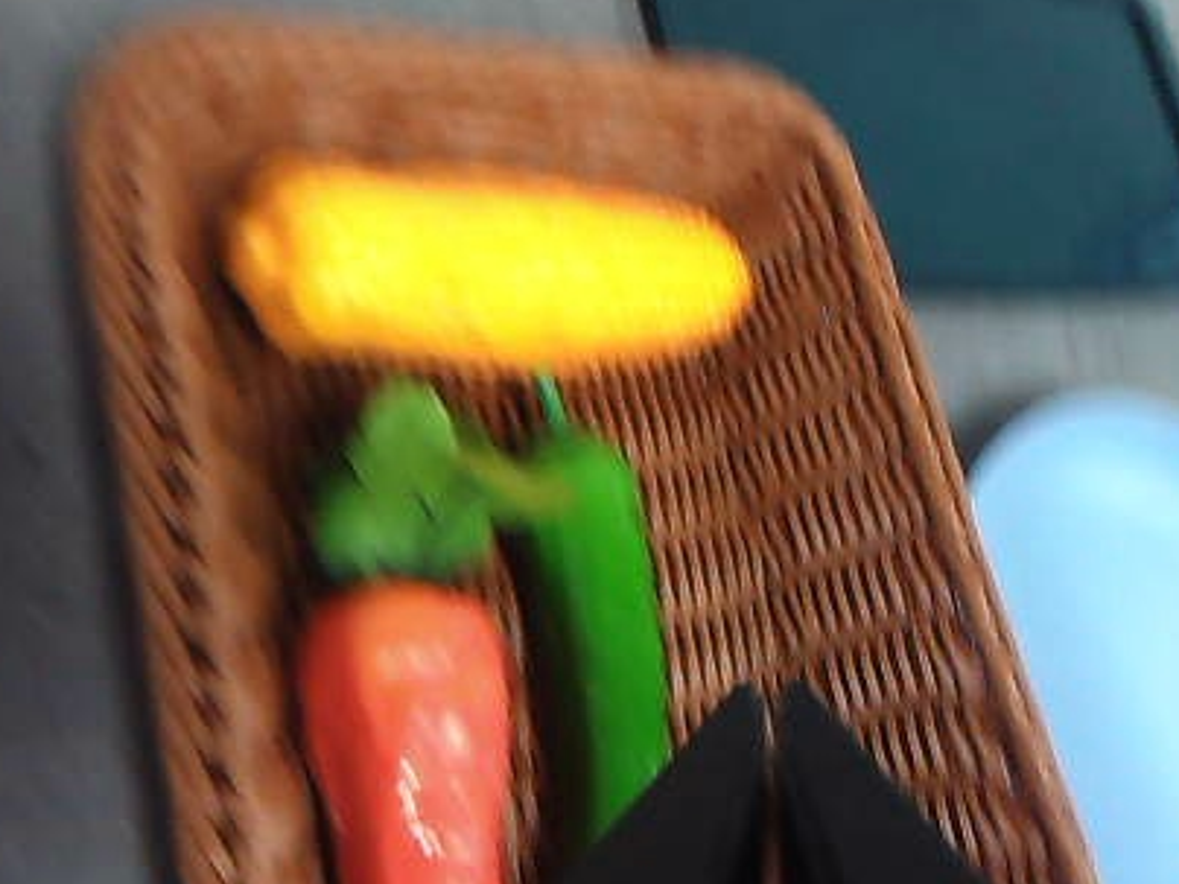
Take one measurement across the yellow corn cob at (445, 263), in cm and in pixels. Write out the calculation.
Actual size ≈ 13.4 cm
Edges: (227, 251), (749, 281)
Size in pixels = √((749 - 227)² + (281 - 251)²) = 523 px
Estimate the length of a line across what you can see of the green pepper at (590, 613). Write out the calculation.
Actual size ≈ 2.7 cm
Edges: (540, 619), (656, 607)
Size in pixels = √((656 - 540)² + (619 - 607)²) = 117 px
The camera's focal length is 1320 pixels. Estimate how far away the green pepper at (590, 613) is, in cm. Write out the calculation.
Depth = focal length × actual size / size in pixels = 1320 × 2.7 / 117 = 30.5 cm
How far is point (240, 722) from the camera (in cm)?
23.5
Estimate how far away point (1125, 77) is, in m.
0.581
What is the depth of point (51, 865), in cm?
26.6
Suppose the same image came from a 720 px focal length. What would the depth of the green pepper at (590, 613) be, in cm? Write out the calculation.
Depth = focal length × actual size / size in pixels = 720 × 2.7 / 117 = 16.6 cm
